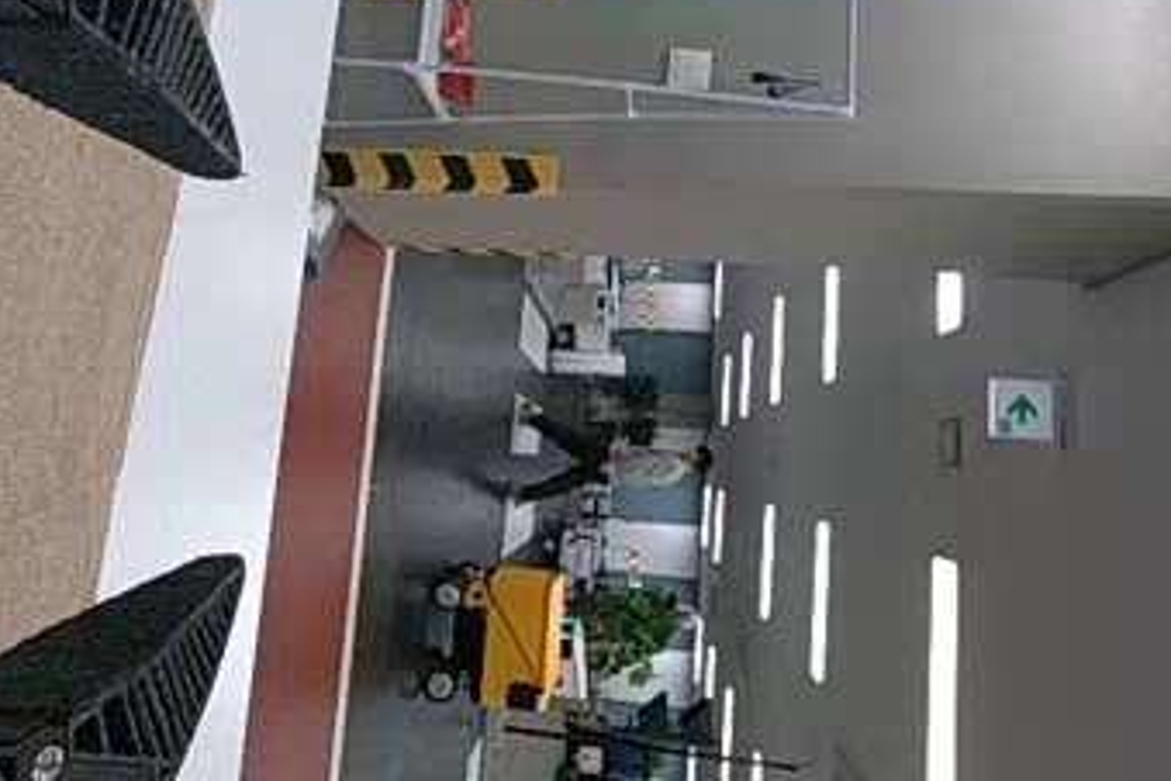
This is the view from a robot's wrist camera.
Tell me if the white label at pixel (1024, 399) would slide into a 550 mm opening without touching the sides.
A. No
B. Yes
B
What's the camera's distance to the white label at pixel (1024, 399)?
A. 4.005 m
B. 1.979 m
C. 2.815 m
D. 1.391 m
C
